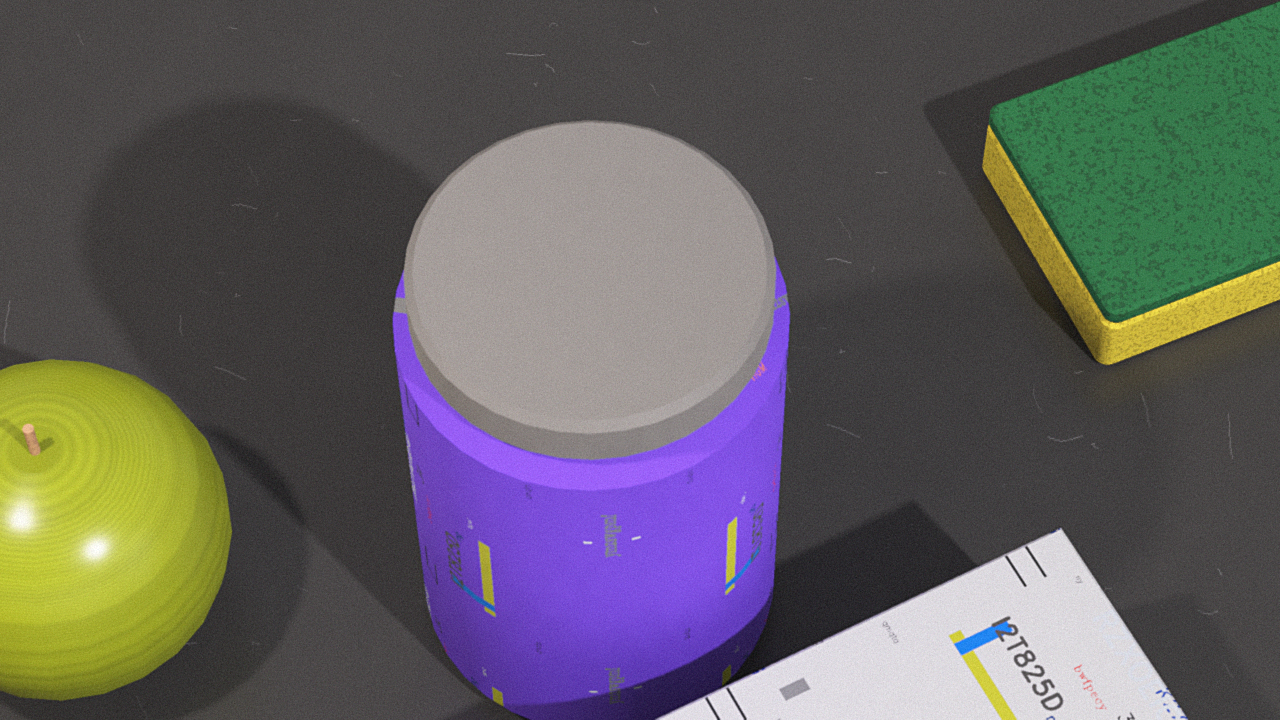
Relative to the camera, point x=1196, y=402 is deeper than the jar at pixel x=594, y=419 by 170mm.
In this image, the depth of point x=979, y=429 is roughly 875mm.
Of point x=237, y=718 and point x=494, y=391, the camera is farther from point x=237, y=718.
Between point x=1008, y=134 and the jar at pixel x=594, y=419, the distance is 221mm.
